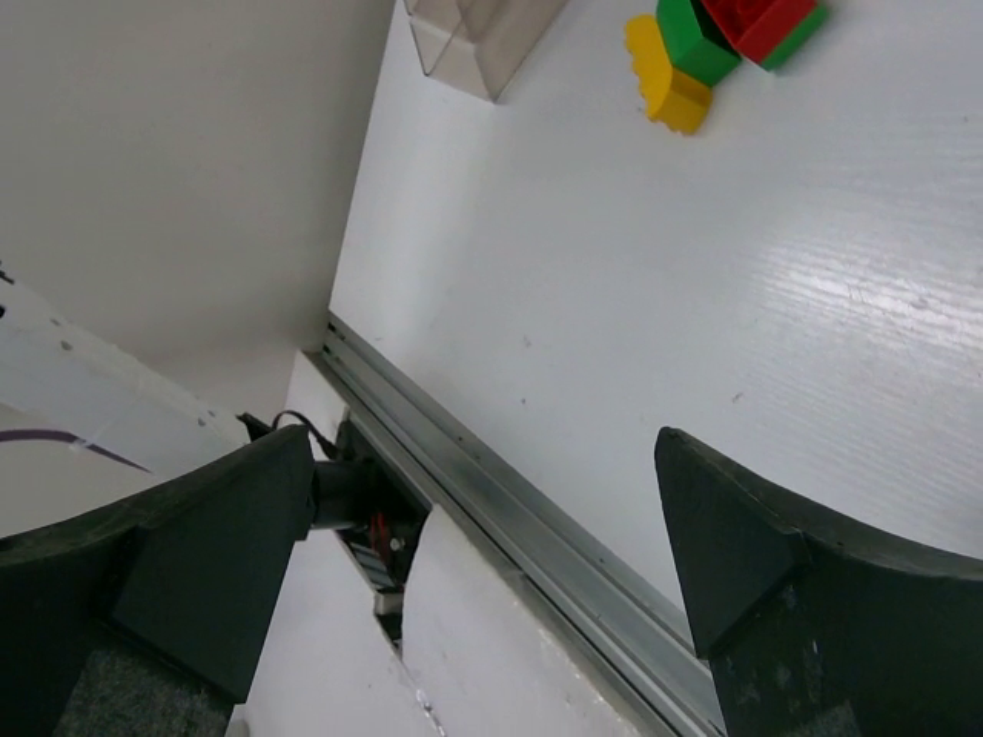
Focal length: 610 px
Query: Hand placement for shoving the yellow lego at pixel (678, 100) away from the gripper: right or left side of it, from the camera's view?
Result: left
Query: In a 1x2 grid whose cells are indexed by increasing x, which cell contains the green lego at pixel (701, 52), column 0 or column 1?
Result: column 1
Query: Relative to the gripper in the camera image, which side does the green lego at pixel (701, 52) leave unoccupied, right or left?
Result: left
Query: Which way must the camera pan, right or left, for the red lego at pixel (756, 26) to leave the frame without ever passing the middle?
Result: left
